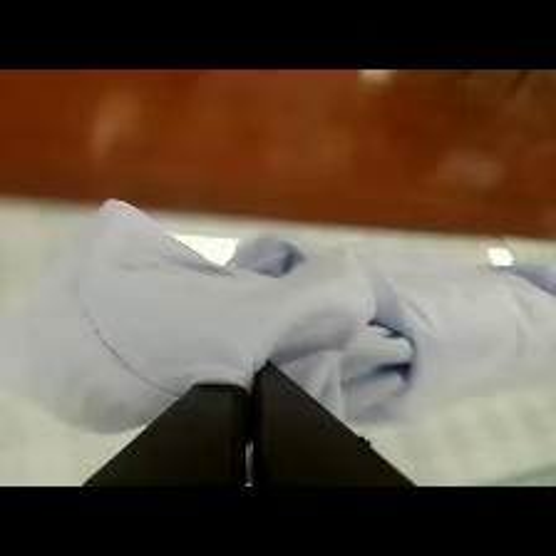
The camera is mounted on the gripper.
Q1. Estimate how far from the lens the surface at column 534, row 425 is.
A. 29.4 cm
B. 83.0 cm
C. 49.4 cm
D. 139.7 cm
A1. B

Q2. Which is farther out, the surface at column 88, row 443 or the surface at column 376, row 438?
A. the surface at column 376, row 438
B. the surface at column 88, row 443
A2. A

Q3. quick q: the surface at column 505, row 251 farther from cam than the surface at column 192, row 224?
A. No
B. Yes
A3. B

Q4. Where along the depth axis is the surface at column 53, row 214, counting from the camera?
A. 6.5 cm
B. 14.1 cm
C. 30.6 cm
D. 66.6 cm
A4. D

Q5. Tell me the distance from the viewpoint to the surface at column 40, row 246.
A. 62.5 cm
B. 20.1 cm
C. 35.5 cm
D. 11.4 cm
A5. A

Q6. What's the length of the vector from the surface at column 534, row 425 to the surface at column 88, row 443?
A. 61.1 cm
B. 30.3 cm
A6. A

